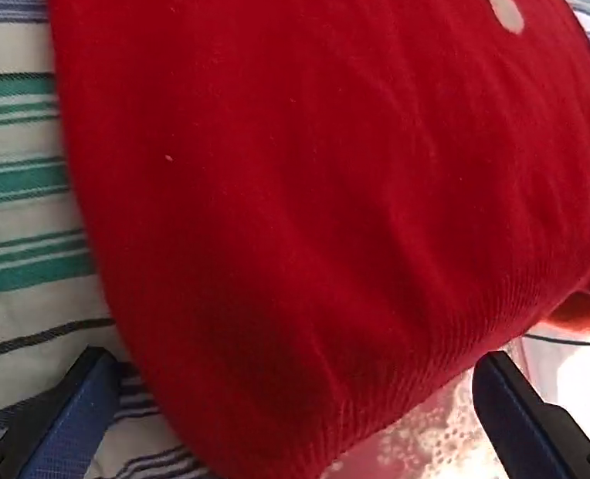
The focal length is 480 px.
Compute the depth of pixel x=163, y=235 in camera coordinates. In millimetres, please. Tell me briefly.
Looks like 104 mm.
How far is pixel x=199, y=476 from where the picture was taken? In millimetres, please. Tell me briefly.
Depth: 114 mm.
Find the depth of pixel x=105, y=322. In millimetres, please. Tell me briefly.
Roughly 100 mm.
